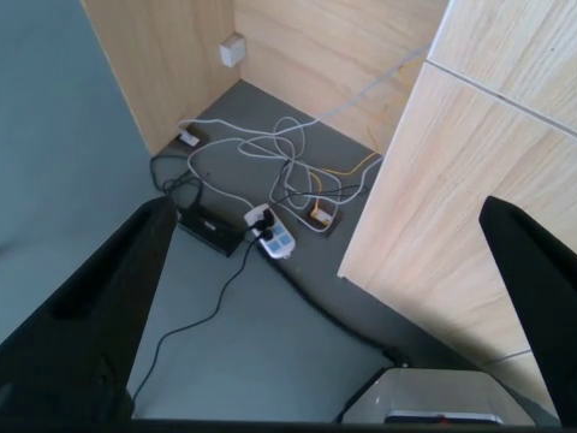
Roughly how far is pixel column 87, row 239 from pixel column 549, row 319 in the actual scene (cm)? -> approximately 120.5 cm
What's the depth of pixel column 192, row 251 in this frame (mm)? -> approximately 1116 mm
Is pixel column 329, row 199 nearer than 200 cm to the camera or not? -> yes
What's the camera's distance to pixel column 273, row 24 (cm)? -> approximately 115.3 cm
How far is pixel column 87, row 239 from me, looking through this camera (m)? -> approximately 1.125 m
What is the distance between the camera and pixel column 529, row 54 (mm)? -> approximately 395 mm
